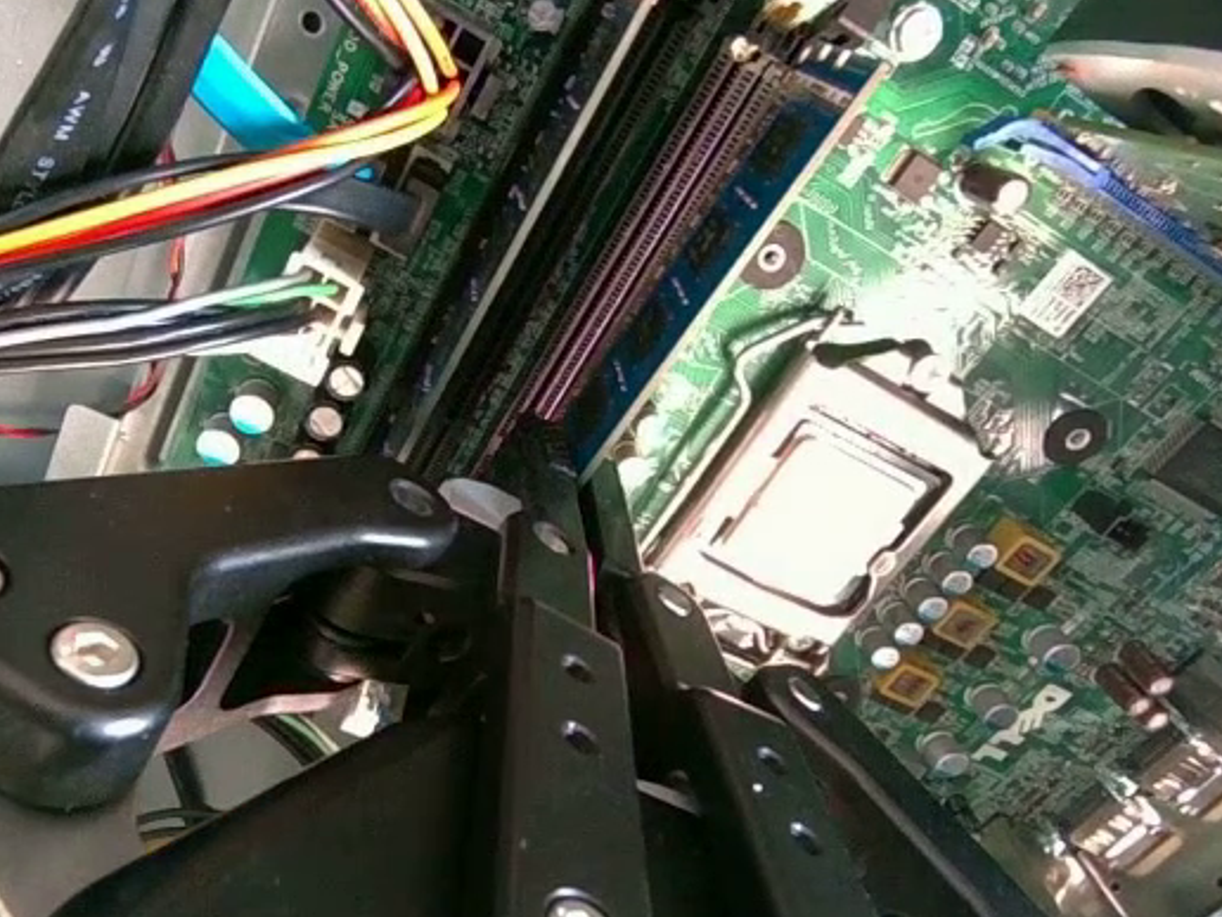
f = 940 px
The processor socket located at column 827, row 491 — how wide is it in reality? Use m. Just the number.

0.054

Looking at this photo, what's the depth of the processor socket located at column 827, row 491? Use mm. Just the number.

181

